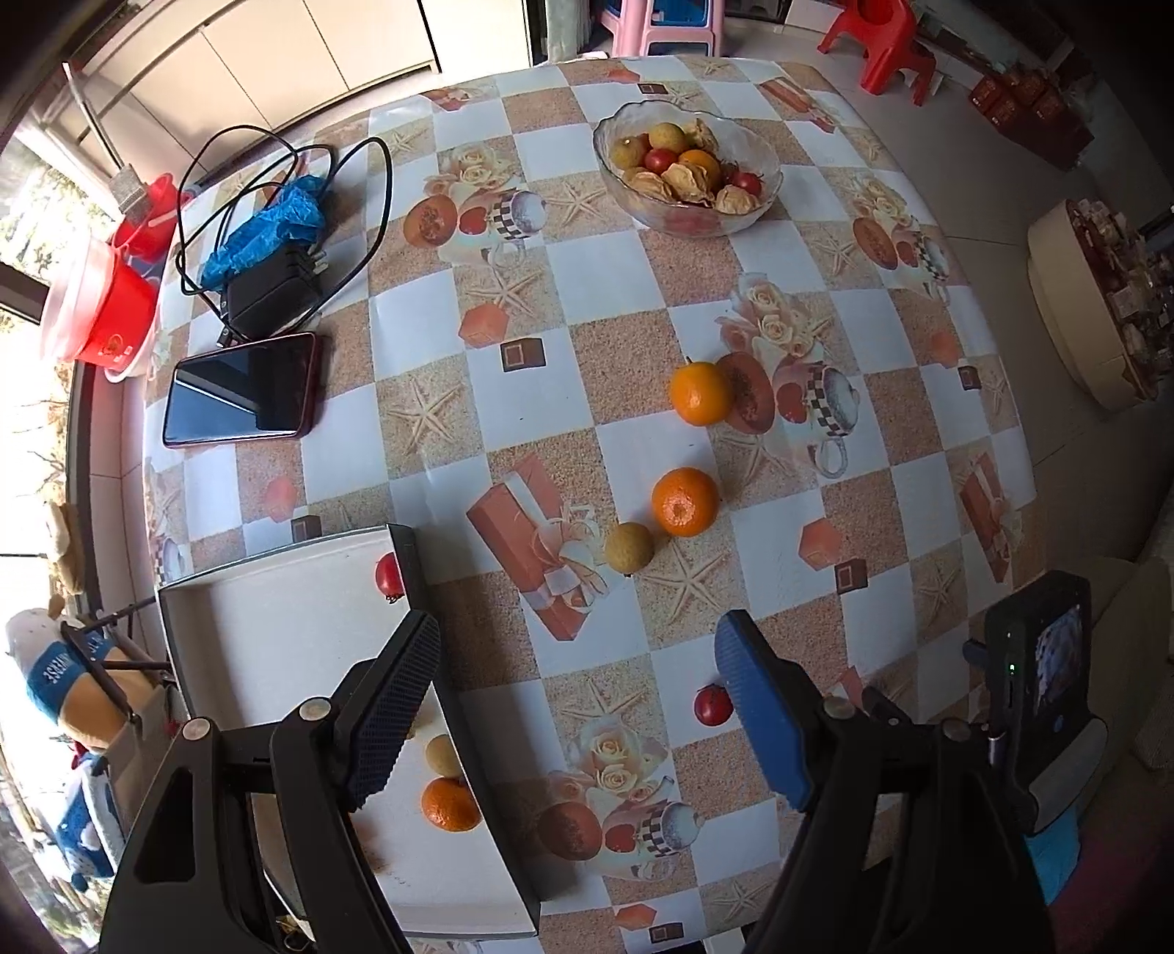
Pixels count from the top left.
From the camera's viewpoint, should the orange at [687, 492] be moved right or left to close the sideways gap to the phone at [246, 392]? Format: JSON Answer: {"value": "left"}
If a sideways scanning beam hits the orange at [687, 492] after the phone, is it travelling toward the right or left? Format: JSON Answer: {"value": "right"}
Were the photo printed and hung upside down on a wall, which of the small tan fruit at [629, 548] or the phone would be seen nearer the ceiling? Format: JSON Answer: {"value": "the small tan fruit"}
